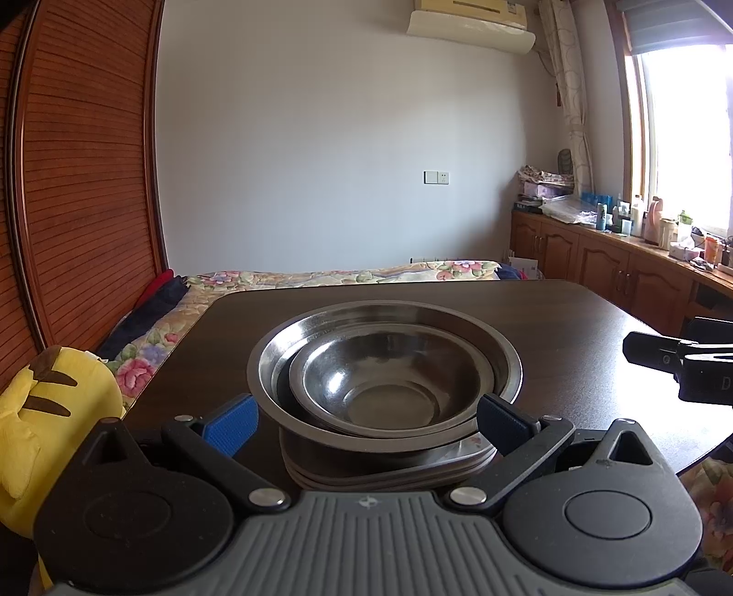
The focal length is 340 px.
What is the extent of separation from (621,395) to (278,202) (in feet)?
7.144

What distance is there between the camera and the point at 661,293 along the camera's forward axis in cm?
104.3

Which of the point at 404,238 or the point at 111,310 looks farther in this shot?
the point at 404,238

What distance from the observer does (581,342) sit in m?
0.383

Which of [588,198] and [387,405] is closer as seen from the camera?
[387,405]

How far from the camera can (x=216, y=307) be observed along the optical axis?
0.515m

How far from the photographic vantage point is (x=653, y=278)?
3.564 feet

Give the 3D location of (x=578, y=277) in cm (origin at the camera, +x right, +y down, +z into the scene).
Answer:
(115.6, -23.0, 163.7)

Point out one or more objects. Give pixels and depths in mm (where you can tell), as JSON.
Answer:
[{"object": "large steel bowl", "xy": [499, 361], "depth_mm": 207}, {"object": "floral cover", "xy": [320, 277]}, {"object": "yellow plush toy", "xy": [41, 412]}, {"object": "dark wooden table", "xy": [572, 321], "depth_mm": 442}, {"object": "small steel bowl", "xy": [380, 380], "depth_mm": 251}]

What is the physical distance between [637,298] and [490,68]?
1.830 m

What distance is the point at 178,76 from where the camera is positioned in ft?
5.296

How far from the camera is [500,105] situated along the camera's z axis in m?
1.949

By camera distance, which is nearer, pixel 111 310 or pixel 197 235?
pixel 111 310

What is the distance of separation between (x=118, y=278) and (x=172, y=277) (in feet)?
1.142

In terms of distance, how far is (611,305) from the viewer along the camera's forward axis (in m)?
0.494

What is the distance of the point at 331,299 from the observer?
531 millimetres

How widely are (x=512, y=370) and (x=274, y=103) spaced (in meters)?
2.271

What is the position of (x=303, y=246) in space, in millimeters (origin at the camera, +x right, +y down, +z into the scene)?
(-443, -483, 2230)
